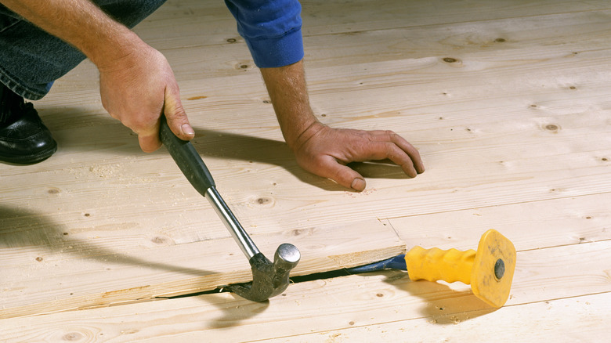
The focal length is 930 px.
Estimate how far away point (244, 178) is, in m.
1.449
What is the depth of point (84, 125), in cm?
158.6
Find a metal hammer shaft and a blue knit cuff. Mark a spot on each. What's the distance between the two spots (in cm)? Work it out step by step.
Metal hammer shaft: at (232, 223), depth ~ 116.4 cm
Blue knit cuff: at (277, 49), depth ~ 143.8 cm
Offset across the image ~ 25.8 cm
Depth offset = 143.8 - 116.4 = 27.4 cm
Distance = sqrt(offset across the image**2 + depth offset**2) = sqrt(25.8**2 + 27.4**2) = 37.6 cm
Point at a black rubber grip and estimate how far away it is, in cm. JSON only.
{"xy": [186, 159], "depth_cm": 116.8}
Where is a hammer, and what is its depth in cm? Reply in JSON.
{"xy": [258, 262], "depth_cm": 113.3}
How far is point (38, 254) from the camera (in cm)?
127.8
